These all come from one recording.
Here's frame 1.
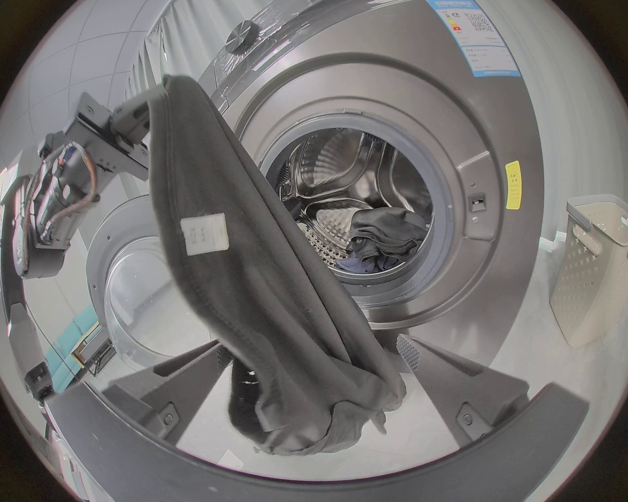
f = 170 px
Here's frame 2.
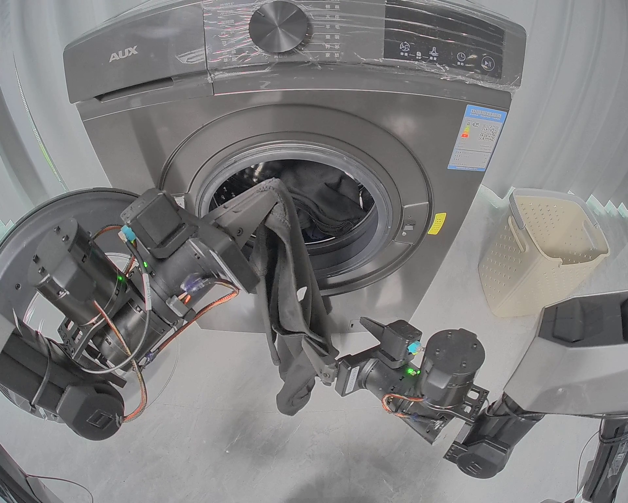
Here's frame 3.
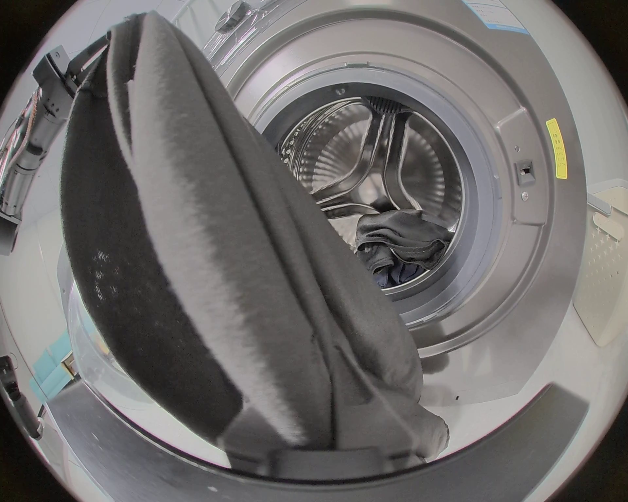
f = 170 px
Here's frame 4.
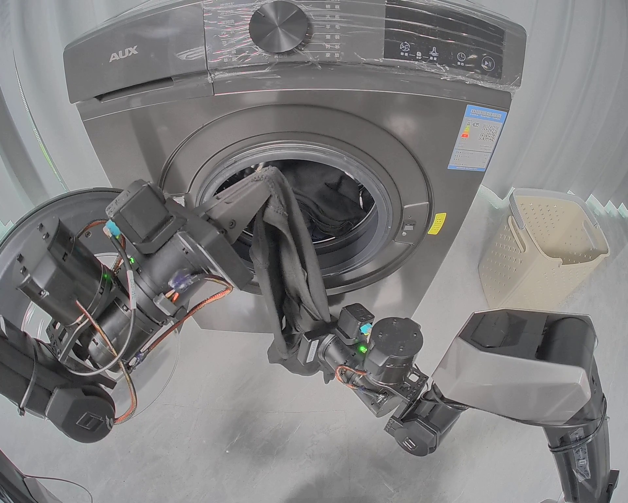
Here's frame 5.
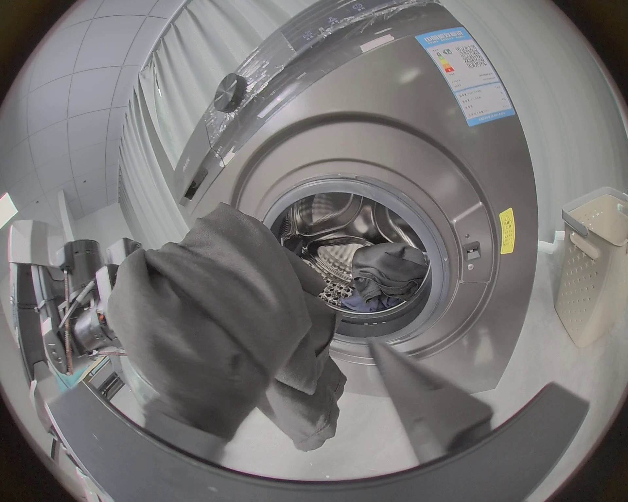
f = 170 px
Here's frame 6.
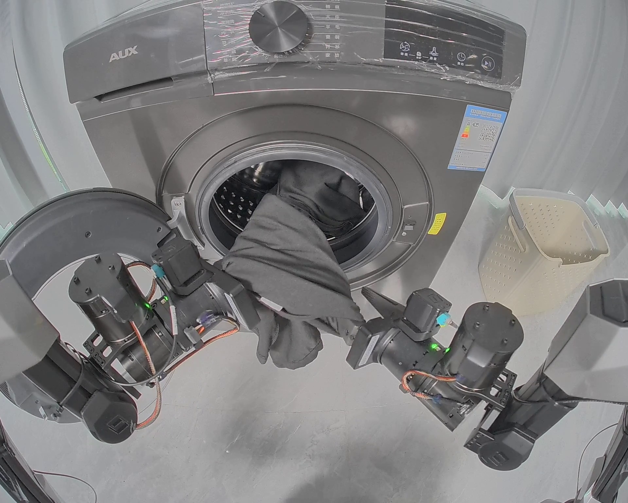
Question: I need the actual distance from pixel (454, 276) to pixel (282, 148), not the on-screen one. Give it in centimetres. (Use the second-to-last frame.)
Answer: 27.9

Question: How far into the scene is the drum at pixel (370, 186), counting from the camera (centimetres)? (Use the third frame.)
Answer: 39.2

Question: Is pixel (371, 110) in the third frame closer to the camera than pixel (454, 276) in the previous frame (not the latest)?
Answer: No.

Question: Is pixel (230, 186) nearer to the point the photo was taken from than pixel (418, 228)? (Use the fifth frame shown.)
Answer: No.

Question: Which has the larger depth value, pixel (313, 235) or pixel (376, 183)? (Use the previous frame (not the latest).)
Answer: pixel (313, 235)

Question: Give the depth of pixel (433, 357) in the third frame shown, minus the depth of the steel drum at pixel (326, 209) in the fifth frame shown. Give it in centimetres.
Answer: -32.7

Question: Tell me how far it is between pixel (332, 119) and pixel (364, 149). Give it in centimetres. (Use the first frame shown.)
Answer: 28.6

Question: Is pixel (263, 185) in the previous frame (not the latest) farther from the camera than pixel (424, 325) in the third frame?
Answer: Yes.

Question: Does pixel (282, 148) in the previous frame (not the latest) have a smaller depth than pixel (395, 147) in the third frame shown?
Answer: Yes.

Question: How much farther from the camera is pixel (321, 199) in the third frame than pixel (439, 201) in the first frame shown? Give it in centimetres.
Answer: 31.7

